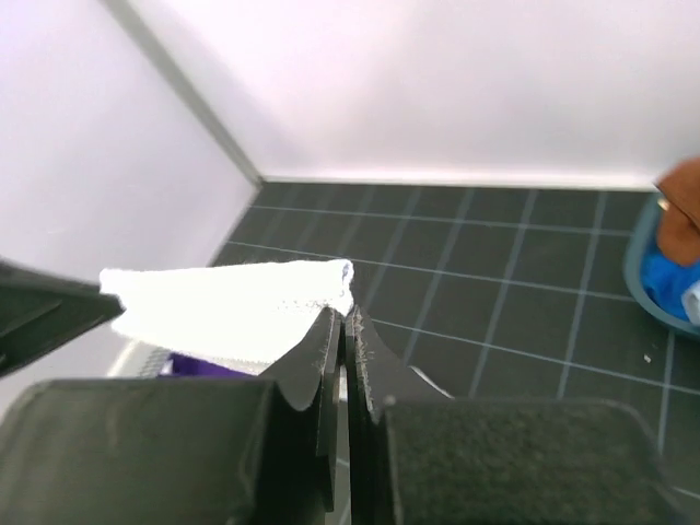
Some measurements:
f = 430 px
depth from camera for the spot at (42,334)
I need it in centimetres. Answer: ~26.7 centimetres.
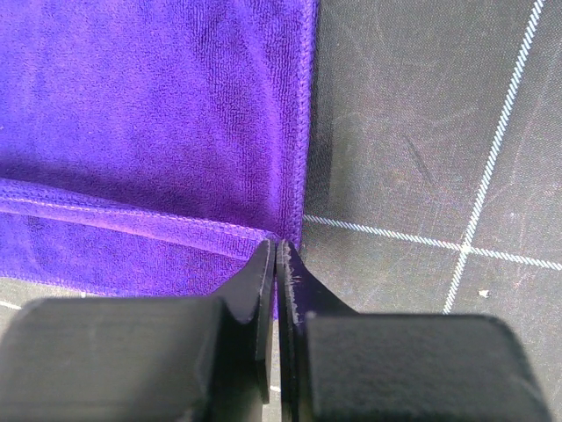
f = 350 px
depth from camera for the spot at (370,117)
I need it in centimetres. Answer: ~15.1 centimetres.
